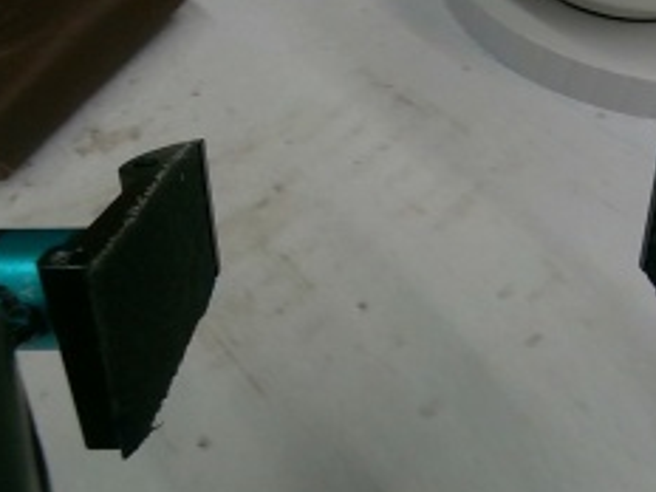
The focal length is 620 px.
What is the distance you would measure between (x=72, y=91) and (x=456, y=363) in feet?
0.48

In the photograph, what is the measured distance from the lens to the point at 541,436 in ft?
0.45

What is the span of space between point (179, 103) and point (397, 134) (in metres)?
0.07

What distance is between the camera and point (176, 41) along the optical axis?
0.759 ft

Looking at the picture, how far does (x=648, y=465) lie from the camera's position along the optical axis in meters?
0.13

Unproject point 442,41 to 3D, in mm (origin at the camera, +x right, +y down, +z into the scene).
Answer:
(43, -76, 222)

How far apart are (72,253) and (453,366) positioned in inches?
3.87

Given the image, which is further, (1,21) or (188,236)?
(1,21)

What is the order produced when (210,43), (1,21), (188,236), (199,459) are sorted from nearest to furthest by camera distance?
1. (188,236)
2. (199,459)
3. (1,21)
4. (210,43)

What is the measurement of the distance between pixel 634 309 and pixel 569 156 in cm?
5.4

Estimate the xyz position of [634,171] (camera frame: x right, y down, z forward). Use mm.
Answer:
(94, -23, 179)

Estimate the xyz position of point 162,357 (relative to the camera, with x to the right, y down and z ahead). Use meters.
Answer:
(-0.024, 0.016, 0.094)

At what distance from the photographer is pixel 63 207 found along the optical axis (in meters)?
0.19

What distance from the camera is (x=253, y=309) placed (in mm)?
162

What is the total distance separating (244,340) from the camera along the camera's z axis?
0.16 m

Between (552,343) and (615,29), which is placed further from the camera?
(615,29)

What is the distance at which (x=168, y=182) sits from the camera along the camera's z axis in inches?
3.88

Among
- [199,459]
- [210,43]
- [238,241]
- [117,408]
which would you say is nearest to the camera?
[117,408]

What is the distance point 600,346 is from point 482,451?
0.134ft

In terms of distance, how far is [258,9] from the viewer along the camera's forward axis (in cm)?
23.9

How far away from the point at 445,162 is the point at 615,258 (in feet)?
0.19

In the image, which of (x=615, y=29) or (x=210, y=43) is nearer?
(x=615, y=29)

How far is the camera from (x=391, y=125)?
197 mm
